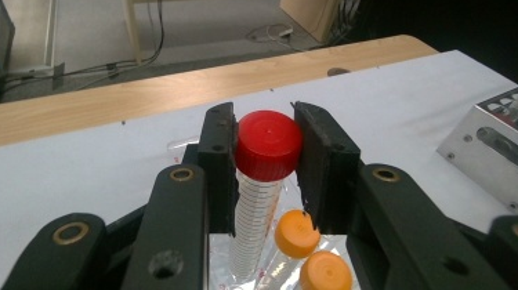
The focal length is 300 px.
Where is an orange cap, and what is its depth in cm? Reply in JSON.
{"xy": [297, 238], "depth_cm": 13.8}
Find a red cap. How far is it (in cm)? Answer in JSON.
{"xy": [268, 148], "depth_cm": 9.6}
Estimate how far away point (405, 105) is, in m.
0.417
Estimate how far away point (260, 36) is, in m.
1.961
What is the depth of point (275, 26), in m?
2.082
